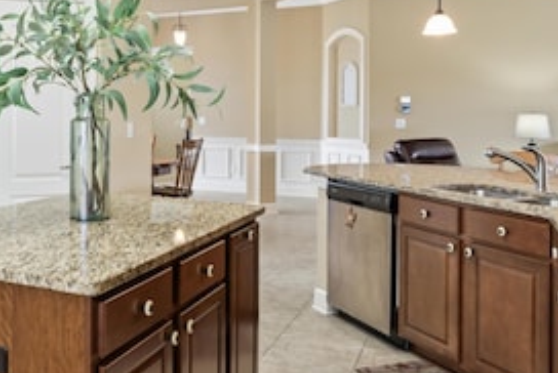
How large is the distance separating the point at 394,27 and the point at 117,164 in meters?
5.05

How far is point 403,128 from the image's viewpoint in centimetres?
806

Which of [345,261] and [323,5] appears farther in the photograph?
[323,5]

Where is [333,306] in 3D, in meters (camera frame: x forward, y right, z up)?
(3.97, 0.29, -0.72)

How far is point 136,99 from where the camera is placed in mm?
4176

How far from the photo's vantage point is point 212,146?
8.84m

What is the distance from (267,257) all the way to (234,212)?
130 inches

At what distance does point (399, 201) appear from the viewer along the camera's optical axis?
10.9 ft

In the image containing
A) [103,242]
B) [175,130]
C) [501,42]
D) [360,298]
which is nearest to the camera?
[103,242]

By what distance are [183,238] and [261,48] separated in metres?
6.14

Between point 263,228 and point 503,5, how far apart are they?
390 centimetres

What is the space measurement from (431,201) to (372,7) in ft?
17.9

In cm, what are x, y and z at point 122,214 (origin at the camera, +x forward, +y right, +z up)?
(206, -55, -10)

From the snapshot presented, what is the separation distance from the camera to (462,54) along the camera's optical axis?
7757 millimetres

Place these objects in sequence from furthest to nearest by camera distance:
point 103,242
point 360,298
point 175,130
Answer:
point 175,130 > point 360,298 > point 103,242

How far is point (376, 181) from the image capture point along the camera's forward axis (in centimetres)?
345

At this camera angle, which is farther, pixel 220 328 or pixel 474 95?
pixel 474 95

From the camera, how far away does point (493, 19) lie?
7634 millimetres

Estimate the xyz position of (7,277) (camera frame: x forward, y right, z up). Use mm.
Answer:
(1306, -621, -212)

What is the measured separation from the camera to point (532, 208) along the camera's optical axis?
8.81ft

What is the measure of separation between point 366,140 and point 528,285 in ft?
18.6

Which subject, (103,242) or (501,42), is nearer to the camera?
(103,242)

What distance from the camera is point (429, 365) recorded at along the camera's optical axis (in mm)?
3354
